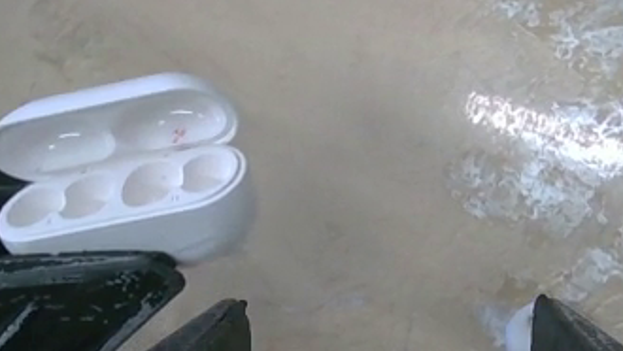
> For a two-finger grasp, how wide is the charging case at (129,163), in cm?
4.1
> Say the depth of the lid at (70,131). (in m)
0.185
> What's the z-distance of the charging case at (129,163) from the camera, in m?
0.189
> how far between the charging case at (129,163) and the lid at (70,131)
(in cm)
1.6
